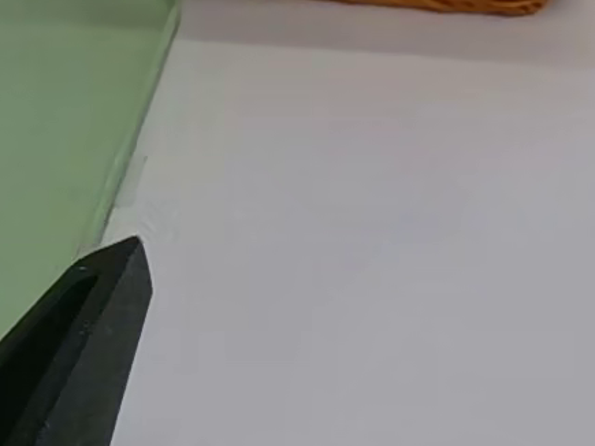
Judging by depth only, is the spot at pixel 446,338 nearer to the viewer than the spot at pixel 283,15?
A: Yes
B: No

A: Yes

From this vantage point, how far off is the spot at pixel 237,60?
A: 71.9 centimetres
B: 25.0 centimetres
C: 42.4 centimetres

C: 42.4 centimetres

What is the depth value of the spot at pixel 560,229?
A: 238.5 centimetres
B: 125.0 centimetres
C: 65.5 centimetres
D: 34.3 centimetres

D: 34.3 centimetres

How far does the camera sit from the spot at pixel 175,305?
A: 22.4 centimetres
B: 31.5 centimetres

B: 31.5 centimetres

